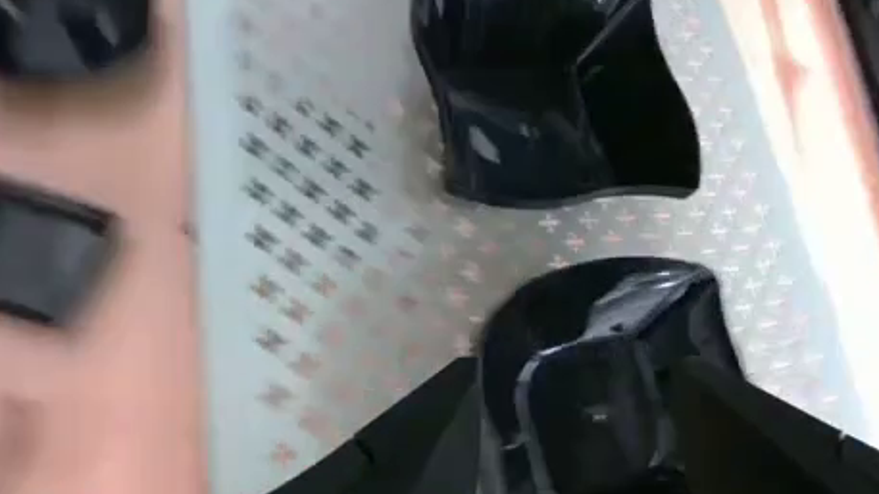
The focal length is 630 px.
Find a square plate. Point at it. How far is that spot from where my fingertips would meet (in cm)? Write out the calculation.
Where the fingertips would meet: at (587, 379), depth ≈ 10.9 cm
Square plate: at (25, 256), depth ≈ 28.9 cm
Ahead = object depth − fingertip depth = 28.9 − 10.9 = 18.0 cm
Right of the fingertips ≈ -24.6 cm
Down from the fingertips ≈ -2.6 cm
Distance = √(ahead² + right² + down²) = √(18.0² + (-24.6)² + (-2.6)²) = 30.6 cm
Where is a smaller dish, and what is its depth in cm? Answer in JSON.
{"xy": [47, 16], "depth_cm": 31.0}
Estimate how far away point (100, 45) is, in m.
0.32
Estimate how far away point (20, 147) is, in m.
0.31
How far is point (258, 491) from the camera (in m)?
0.16
